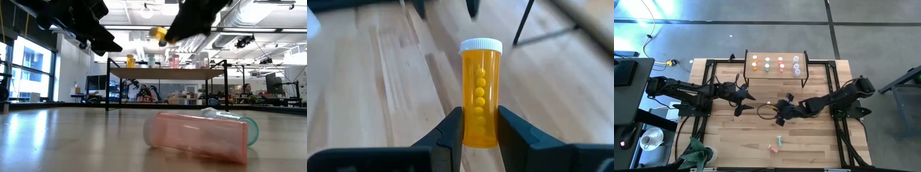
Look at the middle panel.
- Find the depth of the orange medicine bottle located at (480, 90). (in meters)
- 0.095 m
- Say the depth of point (332, 108). (in meters)
- 0.280 m
- Compute the norm of the vector from point (533, 116) to point (543, 81). (in meters)
- 0.086 m
- What distance separates the orange medicine bottle located at (480, 90) from point (332, 108)? (in meters)
- 0.297 m
- how far is point (314, 137) from point (442, 130) in real life
(in meters)
- 0.289 m
- Camera-to-point (575, 150) range? (in meters)
- 0.038 m
